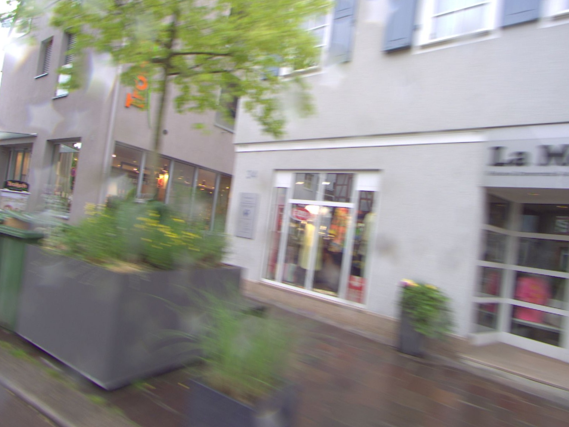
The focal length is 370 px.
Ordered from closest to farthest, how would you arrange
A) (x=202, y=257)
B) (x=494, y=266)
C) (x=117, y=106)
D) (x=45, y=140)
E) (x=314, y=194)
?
(x=202, y=257)
(x=494, y=266)
(x=314, y=194)
(x=117, y=106)
(x=45, y=140)

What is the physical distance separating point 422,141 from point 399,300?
2.28 meters

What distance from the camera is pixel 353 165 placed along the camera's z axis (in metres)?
6.14

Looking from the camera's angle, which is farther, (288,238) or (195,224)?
(288,238)

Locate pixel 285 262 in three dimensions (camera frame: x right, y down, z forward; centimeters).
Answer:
(2, 97, 753)

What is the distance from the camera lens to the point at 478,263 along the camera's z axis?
4.97 meters

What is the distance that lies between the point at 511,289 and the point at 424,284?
190 cm

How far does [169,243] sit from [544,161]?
443 centimetres

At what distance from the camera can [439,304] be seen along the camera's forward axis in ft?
14.8

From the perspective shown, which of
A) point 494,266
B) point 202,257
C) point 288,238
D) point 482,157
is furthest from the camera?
point 288,238

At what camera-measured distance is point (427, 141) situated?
17.9 ft

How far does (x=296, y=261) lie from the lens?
8.88 metres

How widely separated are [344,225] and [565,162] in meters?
3.32

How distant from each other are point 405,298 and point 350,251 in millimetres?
1589

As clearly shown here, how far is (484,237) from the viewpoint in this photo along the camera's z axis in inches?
199

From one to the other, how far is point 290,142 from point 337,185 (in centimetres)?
399

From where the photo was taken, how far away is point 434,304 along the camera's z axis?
4.49 metres

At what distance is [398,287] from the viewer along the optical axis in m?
5.43

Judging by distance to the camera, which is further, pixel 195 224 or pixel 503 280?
pixel 503 280

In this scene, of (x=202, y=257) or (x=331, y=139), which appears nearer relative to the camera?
(x=202, y=257)

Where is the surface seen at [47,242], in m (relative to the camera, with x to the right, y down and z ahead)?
(-2.26, 0.27, 3.49)

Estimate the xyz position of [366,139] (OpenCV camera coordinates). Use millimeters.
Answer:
(1333, -1156, 6049)

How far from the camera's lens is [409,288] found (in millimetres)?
4743
